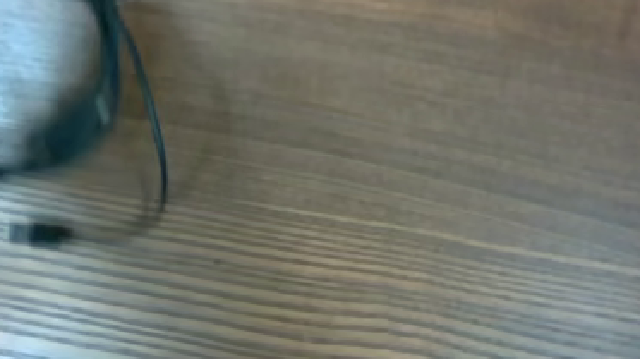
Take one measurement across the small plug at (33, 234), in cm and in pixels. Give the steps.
True span ≈ 4.1 cm
Endpoints: (7, 234), (72, 234)
Span in the image = 72 − 7 = 65 px
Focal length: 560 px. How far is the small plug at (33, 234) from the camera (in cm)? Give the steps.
Depth = focal length × true span / span in the image = 560 × 4.1 / 65 = 35.3 cm
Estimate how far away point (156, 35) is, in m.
0.336
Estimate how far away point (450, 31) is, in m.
0.325
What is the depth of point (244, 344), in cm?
33.0
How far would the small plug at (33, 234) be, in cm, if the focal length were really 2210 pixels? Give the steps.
Depth = focal length × true span / span in the image = 2210 × 4.1 / 65 = 139.4 cm
